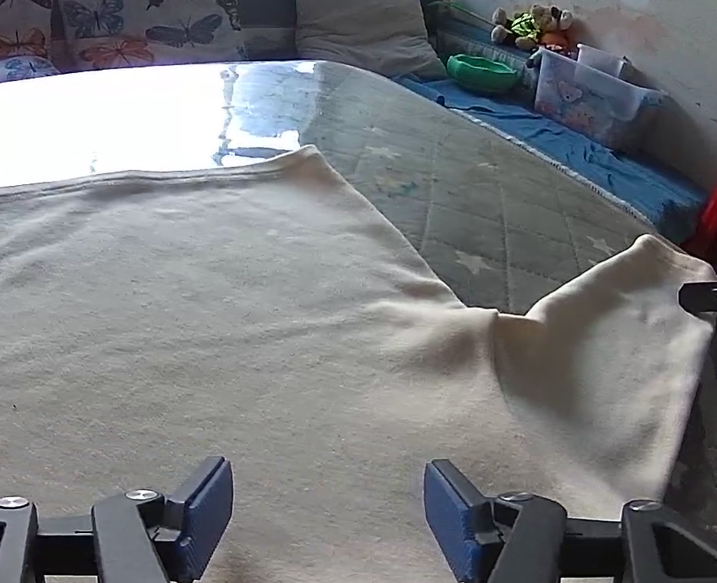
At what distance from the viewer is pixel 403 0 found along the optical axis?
2245 mm

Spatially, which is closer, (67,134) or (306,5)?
(67,134)

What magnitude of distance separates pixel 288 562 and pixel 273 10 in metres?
2.222

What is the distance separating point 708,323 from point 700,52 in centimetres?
198.1

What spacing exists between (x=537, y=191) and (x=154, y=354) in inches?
14.11

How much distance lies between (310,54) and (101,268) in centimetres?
204.0

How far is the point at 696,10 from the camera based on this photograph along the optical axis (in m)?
1.727

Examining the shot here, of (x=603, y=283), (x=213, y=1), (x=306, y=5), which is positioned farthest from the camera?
(x=306, y=5)

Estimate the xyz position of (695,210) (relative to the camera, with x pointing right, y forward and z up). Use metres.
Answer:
(1.061, 1.649, 0.268)

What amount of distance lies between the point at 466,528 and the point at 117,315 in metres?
0.175

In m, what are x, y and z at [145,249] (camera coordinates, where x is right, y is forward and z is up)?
(-0.102, 0.274, 0.021)

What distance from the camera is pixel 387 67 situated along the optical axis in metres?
2.144

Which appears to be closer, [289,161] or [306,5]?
[289,161]

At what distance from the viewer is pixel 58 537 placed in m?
0.086

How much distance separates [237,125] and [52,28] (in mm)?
1499

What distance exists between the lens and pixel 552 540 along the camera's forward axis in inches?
3.52

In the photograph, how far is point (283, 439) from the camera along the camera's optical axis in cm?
19.5

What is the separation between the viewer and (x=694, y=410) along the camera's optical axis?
0.262 meters

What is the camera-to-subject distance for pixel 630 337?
293 mm

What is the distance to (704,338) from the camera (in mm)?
303

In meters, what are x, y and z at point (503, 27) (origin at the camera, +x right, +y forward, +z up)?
(0.599, 2.230, 1.091)

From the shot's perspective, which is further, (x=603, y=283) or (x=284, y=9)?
(x=284, y=9)

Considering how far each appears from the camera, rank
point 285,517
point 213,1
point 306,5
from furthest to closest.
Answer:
1. point 306,5
2. point 213,1
3. point 285,517
